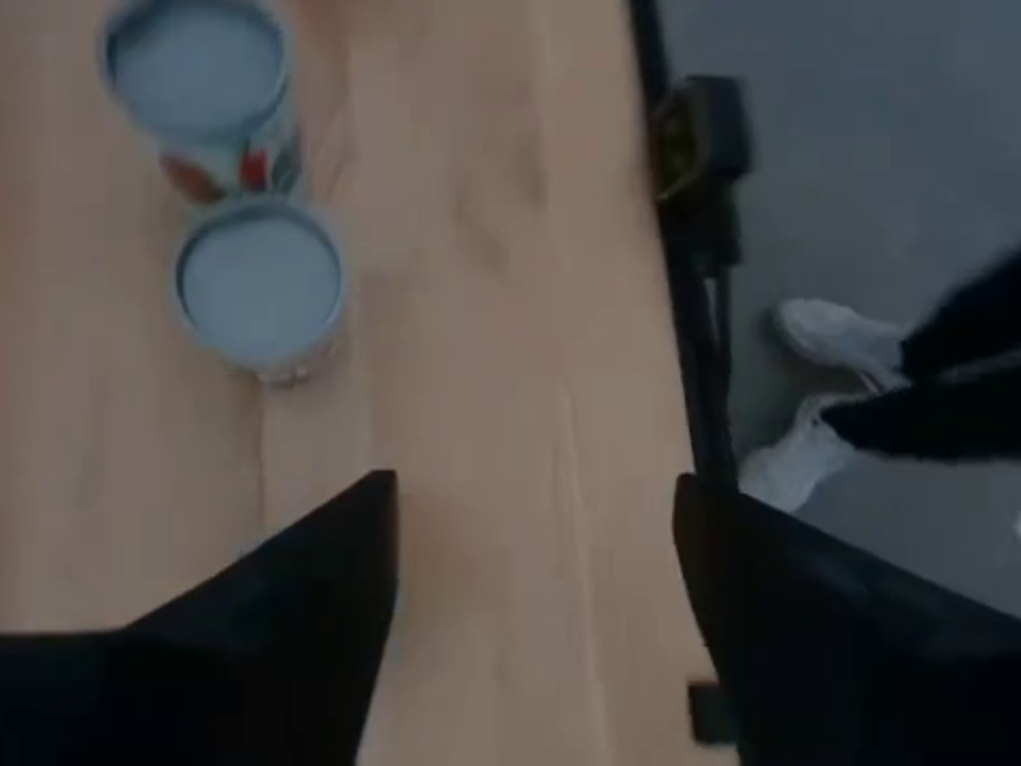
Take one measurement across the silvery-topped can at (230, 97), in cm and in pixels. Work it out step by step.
Real size ~ 5.5 cm
Edges: (125, 109), (288, 92)
Size in pixels = sqrt((288 - 125)**2 + (109 - 92)**2) = 164 px
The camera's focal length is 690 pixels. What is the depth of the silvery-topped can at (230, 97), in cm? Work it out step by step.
Depth = focal length * real size / size in pixels = 690 * 5.5 / 164 = 23.1 cm
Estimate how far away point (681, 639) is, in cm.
30.9
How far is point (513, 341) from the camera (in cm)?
32.4
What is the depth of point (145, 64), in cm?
24.0
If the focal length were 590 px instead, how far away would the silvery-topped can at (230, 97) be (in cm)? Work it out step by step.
Depth = focal length * real size / size in pixels = 590 * 5.5 / 164 = 19.8 cm
